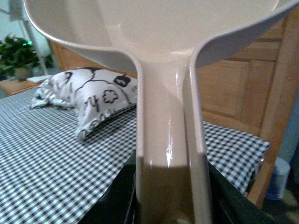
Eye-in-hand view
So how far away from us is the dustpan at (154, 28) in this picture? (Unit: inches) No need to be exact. 7 in
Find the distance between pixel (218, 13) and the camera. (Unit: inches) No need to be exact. 6 in
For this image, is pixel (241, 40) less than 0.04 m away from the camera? no
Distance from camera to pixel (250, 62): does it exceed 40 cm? yes
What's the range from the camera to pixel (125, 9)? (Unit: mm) 191 mm
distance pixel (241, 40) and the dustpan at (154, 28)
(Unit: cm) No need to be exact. 10 cm
